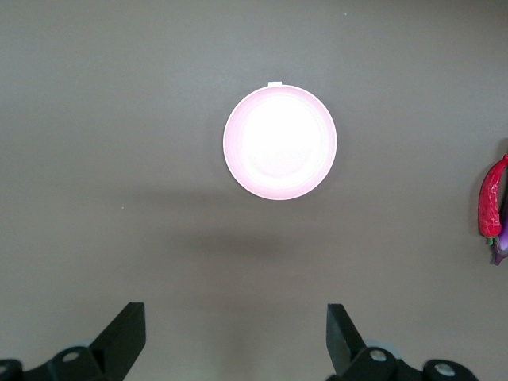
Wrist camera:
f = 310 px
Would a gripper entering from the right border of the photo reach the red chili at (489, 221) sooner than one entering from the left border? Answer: yes
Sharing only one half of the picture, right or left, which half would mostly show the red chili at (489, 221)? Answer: right
